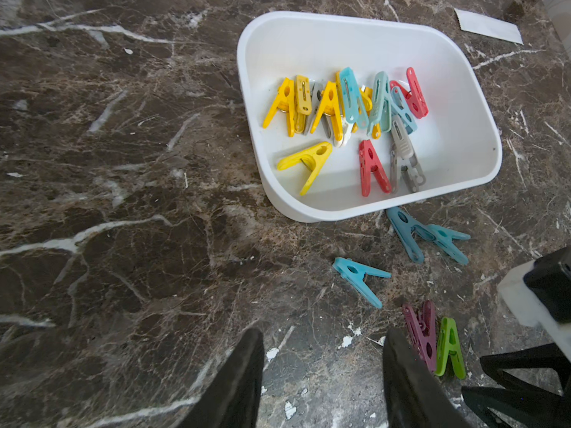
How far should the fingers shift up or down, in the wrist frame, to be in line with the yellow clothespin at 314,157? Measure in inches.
up by 0.5 inches
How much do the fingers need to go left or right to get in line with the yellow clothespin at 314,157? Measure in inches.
left by 0.3 inches
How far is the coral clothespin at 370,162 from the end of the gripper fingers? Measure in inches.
7.5 inches
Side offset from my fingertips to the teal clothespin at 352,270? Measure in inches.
right by 1.1 inches
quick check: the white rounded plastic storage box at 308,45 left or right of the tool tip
left
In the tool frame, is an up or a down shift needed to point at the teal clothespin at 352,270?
down
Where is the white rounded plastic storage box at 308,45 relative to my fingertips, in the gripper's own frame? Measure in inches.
left by 0.5 inches, up by 3.9 inches, forward by 8.3 inches
